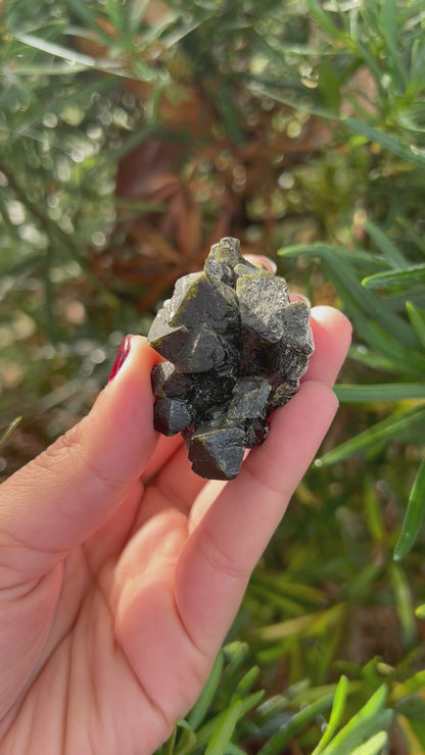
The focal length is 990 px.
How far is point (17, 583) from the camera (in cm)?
23.3
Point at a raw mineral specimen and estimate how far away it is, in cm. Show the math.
Location: (226, 358)
Opposite edges: (205, 476), (238, 242)
Span in pixels = sqrt((238 - 205)^2 + (476 - 242)^2) = 236 px
Physical span ≈ 5.3 cm
Depth = focal length * physical span / span in pixels = 990 * 5.3 / 236 = 22.2 cm
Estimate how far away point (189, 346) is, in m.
0.215
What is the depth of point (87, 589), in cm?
27.5
